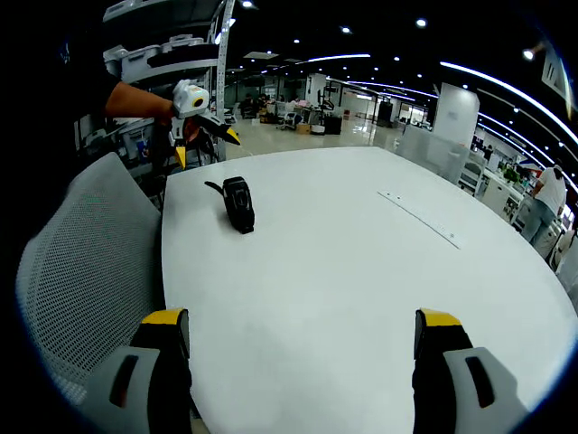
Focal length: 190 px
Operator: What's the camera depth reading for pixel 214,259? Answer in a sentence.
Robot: Pixel 214,259 has a depth from the camera of 30.1 cm.
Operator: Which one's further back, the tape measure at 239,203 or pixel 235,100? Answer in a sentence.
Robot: Of the tape measure at 239,203 and pixel 235,100, the camera is farther from pixel 235,100.
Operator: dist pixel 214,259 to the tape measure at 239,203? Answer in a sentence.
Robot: The tape measure at 239,203 lies at a distance from pixel 214,259 of about 11.0 cm.
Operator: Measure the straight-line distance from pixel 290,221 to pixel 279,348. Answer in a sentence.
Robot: The vector from pixel 290,221 to pixel 279,348 has a length of 25.6 cm.
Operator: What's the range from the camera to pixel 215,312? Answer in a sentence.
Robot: From the viewpoint of this photo, pixel 215,312 is 22.5 cm away.
